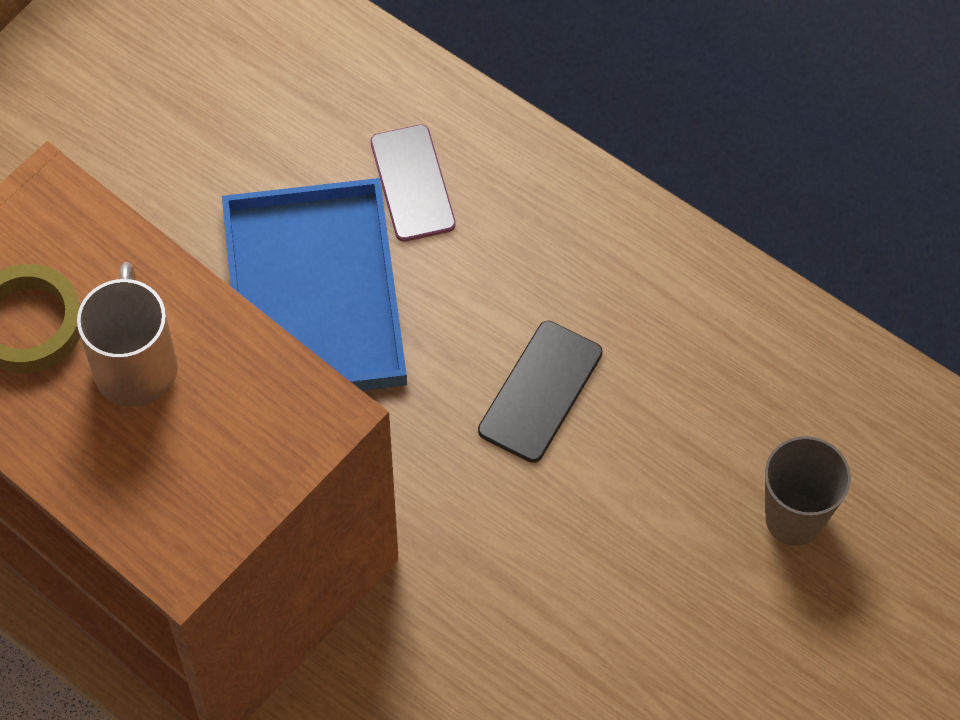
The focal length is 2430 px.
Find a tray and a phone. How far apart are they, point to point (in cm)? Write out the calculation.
Tray: at (322, 273), depth: about 271.4 cm
Phone: at (412, 183), depth: about 276.0 cm
Offset in the image plane: about 14.4 cm
Depth offset = 276.0 - 271.4 = 4.6 cm
Straight-line distance = sqrt(offset in the image plane^2 + depth offset^2) = sqrt(14.4^2 + 4.6^2) = 15.1 cm
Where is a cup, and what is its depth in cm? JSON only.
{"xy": [803, 488], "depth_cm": 258.6}
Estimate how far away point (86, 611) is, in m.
2.518
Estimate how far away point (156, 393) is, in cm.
222.9
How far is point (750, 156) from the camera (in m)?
2.991
